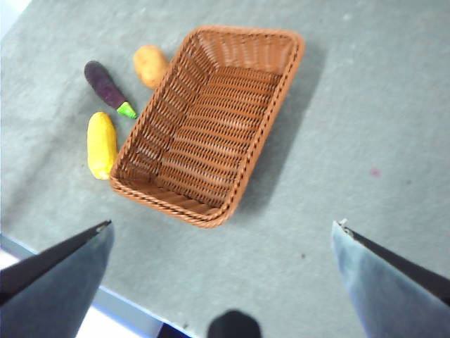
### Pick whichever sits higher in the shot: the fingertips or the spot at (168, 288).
the fingertips

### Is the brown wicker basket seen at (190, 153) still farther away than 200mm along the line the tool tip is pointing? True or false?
true

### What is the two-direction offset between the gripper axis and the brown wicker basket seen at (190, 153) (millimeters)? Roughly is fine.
59mm left, then 77mm down

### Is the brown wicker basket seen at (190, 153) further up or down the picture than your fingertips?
up

